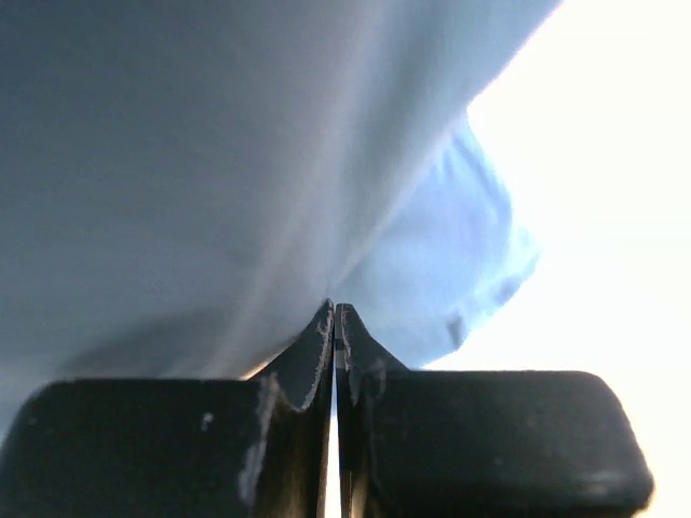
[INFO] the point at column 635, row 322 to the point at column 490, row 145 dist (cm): 13.7
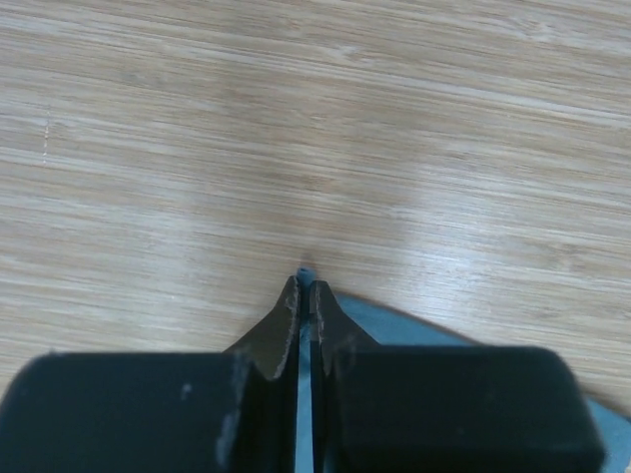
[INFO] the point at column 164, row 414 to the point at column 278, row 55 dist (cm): 12.8
